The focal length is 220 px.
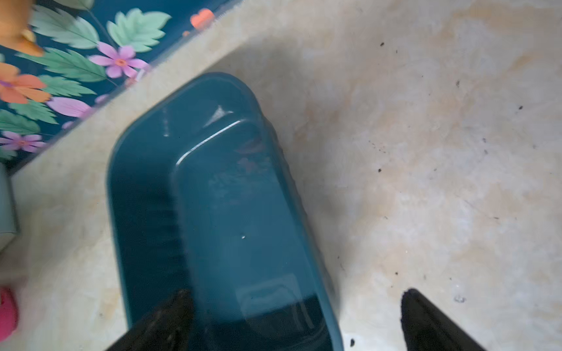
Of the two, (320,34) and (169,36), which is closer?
(320,34)

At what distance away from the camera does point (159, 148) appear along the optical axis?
25.8 centimetres

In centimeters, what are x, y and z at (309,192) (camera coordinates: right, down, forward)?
(2.9, 1.6, 21.1)

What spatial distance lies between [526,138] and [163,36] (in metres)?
0.406

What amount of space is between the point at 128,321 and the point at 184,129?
0.572ft

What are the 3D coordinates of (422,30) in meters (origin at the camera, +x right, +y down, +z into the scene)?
(0.126, -0.121, 0.189)

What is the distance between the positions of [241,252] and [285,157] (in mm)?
102

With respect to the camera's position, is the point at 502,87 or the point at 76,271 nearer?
the point at 502,87

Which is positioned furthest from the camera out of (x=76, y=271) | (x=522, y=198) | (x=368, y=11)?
(x=76, y=271)

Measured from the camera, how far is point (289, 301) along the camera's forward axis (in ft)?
0.667

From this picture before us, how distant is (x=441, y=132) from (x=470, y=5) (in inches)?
4.15

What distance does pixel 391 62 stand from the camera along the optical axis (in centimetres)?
19.6

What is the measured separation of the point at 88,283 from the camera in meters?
0.320

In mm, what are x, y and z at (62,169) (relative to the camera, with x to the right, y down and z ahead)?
(-366, -10, 387)

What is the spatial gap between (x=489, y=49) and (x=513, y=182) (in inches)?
3.98

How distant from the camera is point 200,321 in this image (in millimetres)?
237

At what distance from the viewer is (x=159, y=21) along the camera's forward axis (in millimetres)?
293

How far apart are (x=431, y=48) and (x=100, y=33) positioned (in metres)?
0.382

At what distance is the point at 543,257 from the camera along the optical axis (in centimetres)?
14.3

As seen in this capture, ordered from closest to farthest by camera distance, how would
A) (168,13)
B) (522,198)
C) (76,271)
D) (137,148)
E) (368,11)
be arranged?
(522,198), (368,11), (137,148), (168,13), (76,271)

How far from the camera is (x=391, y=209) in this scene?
7.19 inches

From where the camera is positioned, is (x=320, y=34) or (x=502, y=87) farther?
(x=320, y=34)

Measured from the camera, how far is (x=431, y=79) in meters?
0.182
